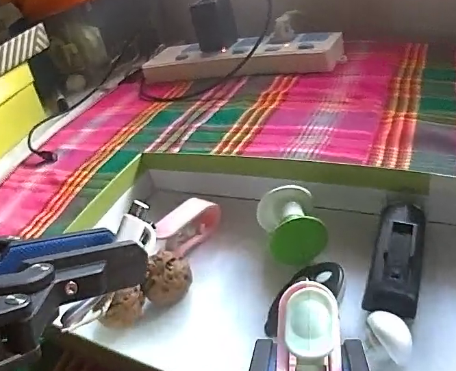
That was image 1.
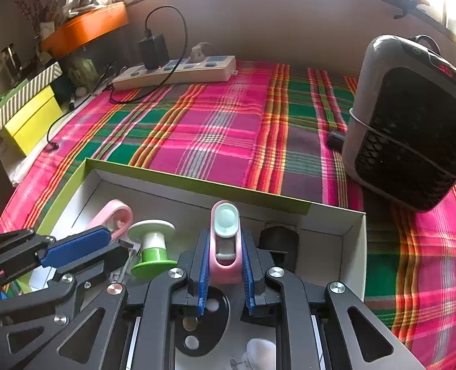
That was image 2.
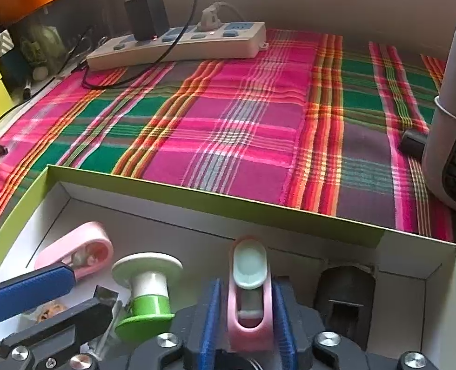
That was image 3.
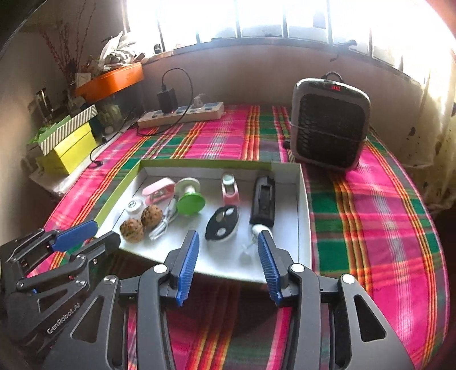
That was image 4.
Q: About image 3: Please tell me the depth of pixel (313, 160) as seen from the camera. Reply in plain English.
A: The distance from the camera to pixel (313, 160) comes out to 18.4 centimetres.
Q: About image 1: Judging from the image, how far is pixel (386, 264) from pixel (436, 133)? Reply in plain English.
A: The vector from pixel (386, 264) to pixel (436, 133) has a length of 16.3 centimetres.
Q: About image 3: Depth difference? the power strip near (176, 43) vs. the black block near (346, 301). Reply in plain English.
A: From the viewpoint, the power strip near (176, 43) is farther than the black block near (346, 301) by approximately 22.2 centimetres.
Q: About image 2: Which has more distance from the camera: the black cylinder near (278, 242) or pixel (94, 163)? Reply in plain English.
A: Depth comparison of pixel (94, 163) and the black cylinder near (278, 242): the farther is pixel (94, 163).
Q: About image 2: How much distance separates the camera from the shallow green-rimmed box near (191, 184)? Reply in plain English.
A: By my estimate, the shallow green-rimmed box near (191, 184) is 13.6 centimetres from the camera.
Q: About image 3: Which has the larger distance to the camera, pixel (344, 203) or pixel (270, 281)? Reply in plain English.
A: As for pixel (344, 203) and pixel (270, 281), the farther away is pixel (344, 203).
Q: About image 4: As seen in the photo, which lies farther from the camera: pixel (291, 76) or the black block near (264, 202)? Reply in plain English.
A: For pixel (291, 76) versus the black block near (264, 202), the deeper object is pixel (291, 76).
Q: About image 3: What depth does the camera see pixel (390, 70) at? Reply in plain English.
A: Looking through the camera, pixel (390, 70) is about 26.8 centimetres away.
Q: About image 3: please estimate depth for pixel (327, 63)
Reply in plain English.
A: Pixel (327, 63) sits 28.4 centimetres from the camera.
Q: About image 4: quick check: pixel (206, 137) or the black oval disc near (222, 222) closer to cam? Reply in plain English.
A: Comparing pixel (206, 137) and the black oval disc near (222, 222), the smaller distance from the camera belongs to the black oval disc near (222, 222).
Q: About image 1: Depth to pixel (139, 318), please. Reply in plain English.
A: Relative to the camera, pixel (139, 318) sits at a depth of 22.6 centimetres.
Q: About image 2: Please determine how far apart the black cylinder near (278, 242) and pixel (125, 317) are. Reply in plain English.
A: The straight-line distance between the black cylinder near (278, 242) and pixel (125, 317) is 9.1 centimetres.
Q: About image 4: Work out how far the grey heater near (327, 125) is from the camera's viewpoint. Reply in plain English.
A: The camera sees the grey heater near (327, 125) at a depth of 19.6 centimetres.
